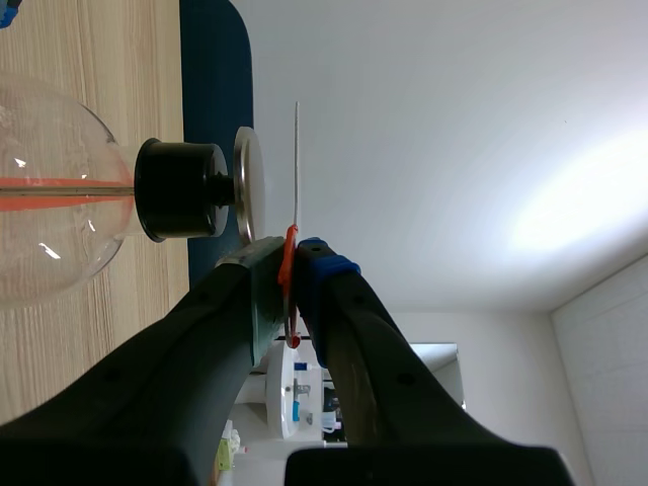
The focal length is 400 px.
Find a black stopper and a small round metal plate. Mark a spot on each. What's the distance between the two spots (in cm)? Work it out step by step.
Black stopper: pixel (180, 189), depth ≈ 13.7 cm
Small round metal plate: pixel (248, 161), depth ≈ 13.6 cm
Offset in the image plane ≈ 2.6 cm
Depth offset = 13.7 - 13.6 = 0.1 cm
Distance = sqrt(offset in the image plane^2 + depth offset^2) = sqrt(2.6^2 + 0.1^2) = 2.6 cm
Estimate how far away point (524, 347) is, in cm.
252.4
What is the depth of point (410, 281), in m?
2.192
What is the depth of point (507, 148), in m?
1.268
